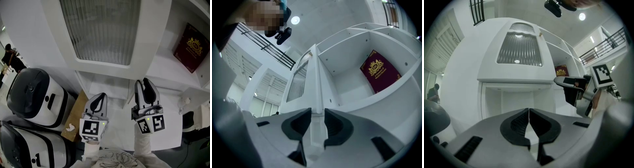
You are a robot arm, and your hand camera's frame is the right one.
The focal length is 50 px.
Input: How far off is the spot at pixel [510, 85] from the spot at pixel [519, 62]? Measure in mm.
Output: 93 mm
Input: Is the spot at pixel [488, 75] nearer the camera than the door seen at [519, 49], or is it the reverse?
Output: The spot at pixel [488, 75]
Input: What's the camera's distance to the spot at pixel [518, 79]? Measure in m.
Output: 0.155 m
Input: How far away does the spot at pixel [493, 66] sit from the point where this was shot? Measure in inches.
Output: 5.5 in
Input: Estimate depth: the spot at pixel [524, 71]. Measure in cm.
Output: 16.7 cm
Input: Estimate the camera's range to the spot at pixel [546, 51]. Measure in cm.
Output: 23.1 cm
